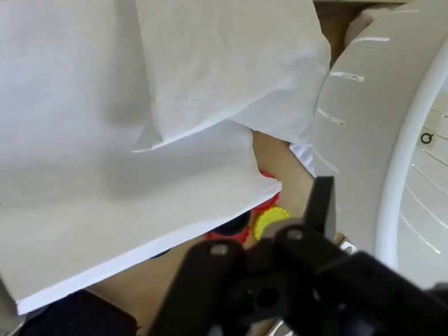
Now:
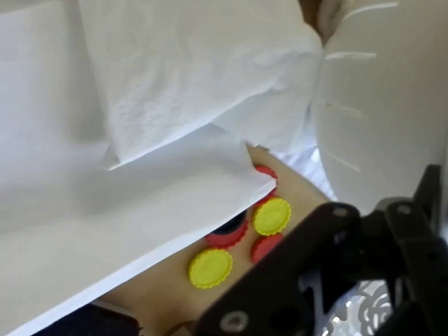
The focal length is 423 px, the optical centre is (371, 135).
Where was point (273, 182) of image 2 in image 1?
[279, 184]
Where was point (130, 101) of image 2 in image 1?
[171, 83]
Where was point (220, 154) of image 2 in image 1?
[232, 155]
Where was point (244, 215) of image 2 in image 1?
[247, 219]
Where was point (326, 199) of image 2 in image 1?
hidden
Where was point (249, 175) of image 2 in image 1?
[258, 177]
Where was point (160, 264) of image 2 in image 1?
[164, 262]
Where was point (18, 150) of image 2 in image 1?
[55, 126]
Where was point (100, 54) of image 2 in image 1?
[150, 39]
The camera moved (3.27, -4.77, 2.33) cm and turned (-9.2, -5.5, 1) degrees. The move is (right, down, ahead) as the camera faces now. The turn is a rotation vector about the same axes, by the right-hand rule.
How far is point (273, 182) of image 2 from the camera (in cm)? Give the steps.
In image 1: (279, 184)
Lens distortion: small
With the camera's turn undone = (279, 184) rotated by (9.2, 5.5, -1) degrees = (322, 117)
Parallax in y = 117 - 182 = -65 px
Pixels from centre = 117 - 135 = -18 px
Depth = (focal length * move down - pixels from centre * move ahead) / parallax = (423 * (-4.77) - (-18) * 2.33) / (-65) = (-2017.71 - (-41.94)) / (-65) = -1975.77 / (-65) = 30.4 cm
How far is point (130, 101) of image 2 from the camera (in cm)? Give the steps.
In image 1: (171, 83)
Lens distortion: small
With the camera's turn undone = (171, 83) rotated by (9.2, 5.5, -1) degrees = (212, 19)
Parallax in x = 212 - 130 = 82 px
Pixels from centre = 212 - 371 = -159 px
Depth = (focal length * move right - pixels from centre * move ahead) / parallax = (423 * 3.27 - (-159) * 2.33) / 82 = (1383.21 - (-370.47)) / 82 = 1753.68 / 82 = 21.4 cm
